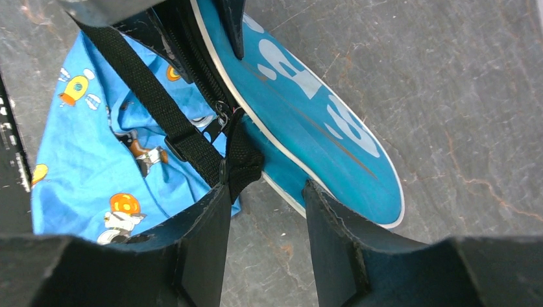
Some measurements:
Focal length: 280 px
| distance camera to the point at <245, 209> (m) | 0.353 |
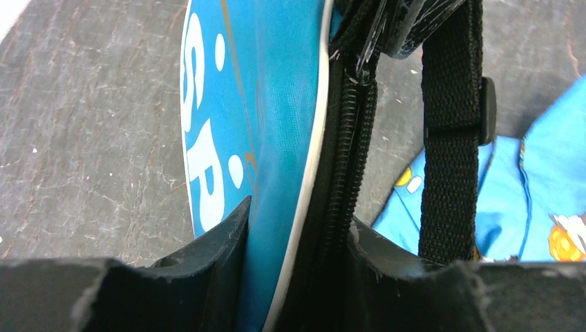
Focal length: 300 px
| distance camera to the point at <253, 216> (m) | 0.106 |
